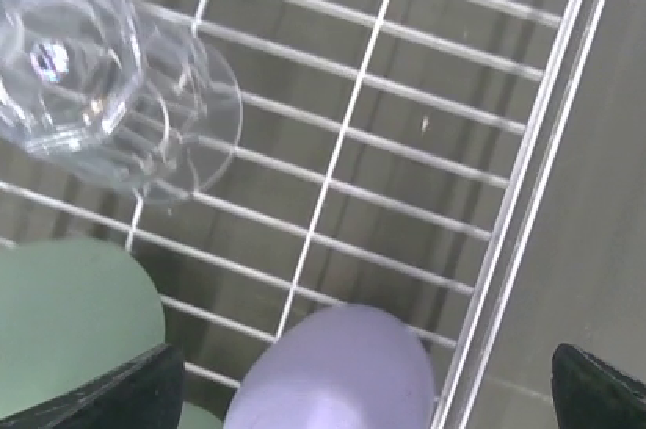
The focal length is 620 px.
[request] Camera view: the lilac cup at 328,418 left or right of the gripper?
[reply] left
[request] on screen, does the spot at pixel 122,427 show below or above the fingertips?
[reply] below
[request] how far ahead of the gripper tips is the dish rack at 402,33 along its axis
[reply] 9.0 inches
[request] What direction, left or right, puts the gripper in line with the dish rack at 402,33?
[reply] right
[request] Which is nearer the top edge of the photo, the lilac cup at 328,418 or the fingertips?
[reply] the fingertips
